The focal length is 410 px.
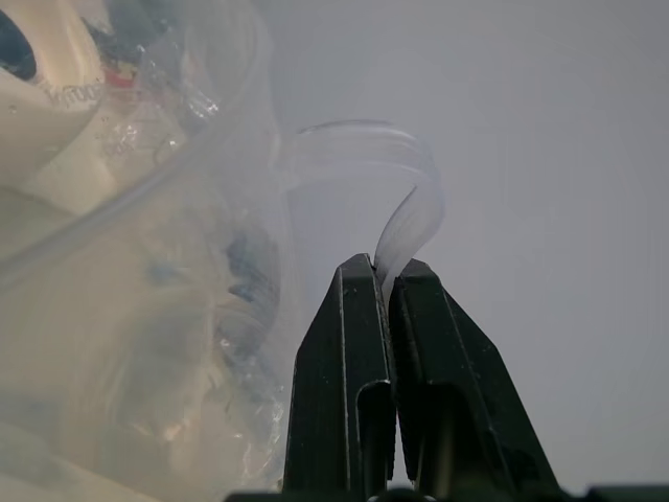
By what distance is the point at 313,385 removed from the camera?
0.201 ft

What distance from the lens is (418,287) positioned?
7.6 cm

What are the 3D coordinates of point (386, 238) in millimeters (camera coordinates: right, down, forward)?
(12, -2, 90)

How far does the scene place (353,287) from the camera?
2.97 inches

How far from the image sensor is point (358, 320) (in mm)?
68

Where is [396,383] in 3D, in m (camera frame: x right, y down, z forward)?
(0.010, 0.021, 0.064)

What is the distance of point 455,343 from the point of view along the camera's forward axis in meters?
0.07

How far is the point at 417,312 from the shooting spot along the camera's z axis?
0.232 feet

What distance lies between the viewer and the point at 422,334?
6.7cm

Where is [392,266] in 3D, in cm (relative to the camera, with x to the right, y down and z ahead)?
(1.2, 0.3, 8.2)

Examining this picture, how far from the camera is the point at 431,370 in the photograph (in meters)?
0.06

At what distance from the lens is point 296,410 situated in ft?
0.20
